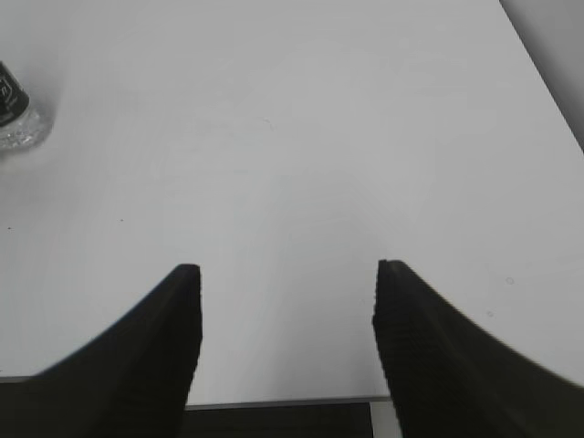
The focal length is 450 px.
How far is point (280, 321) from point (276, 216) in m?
0.101

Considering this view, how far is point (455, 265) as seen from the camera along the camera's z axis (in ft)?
1.270

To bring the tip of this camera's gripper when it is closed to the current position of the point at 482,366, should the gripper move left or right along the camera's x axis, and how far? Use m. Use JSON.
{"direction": "right", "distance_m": 0.031}

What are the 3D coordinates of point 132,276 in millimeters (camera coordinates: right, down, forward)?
(-137, 63, 381)

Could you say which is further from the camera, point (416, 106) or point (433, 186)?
point (416, 106)

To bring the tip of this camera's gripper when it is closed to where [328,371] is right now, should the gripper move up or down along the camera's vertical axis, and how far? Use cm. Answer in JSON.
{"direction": "down", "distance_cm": 10.1}

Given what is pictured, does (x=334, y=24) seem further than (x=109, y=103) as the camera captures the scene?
Yes

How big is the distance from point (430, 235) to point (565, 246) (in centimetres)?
11.7

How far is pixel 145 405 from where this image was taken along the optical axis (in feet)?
0.257

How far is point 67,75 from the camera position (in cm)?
53.4

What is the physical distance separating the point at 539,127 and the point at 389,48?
19.9 cm

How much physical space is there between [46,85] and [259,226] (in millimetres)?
321

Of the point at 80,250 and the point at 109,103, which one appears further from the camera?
the point at 109,103

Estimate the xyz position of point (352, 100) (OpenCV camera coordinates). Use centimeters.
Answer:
(6.6, -11.5, 50.8)

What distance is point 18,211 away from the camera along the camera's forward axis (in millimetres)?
420

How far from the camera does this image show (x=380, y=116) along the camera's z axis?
494 millimetres

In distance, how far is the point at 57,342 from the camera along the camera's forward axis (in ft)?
1.145

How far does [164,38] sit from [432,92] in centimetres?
33.9

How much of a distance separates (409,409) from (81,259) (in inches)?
14.21

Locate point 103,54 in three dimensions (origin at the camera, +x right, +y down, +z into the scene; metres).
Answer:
(-0.235, -0.183, 0.557)

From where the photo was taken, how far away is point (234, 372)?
1.101ft

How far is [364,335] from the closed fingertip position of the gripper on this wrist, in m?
0.250

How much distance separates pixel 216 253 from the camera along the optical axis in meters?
0.394

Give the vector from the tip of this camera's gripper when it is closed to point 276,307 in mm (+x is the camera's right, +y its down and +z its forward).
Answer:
(-13, 60, 244)

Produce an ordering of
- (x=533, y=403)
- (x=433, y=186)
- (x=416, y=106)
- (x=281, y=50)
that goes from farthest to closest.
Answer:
1. (x=281, y=50)
2. (x=416, y=106)
3. (x=433, y=186)
4. (x=533, y=403)

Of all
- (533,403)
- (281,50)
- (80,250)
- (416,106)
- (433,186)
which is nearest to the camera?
(533,403)

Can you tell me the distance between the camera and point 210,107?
0.502 m
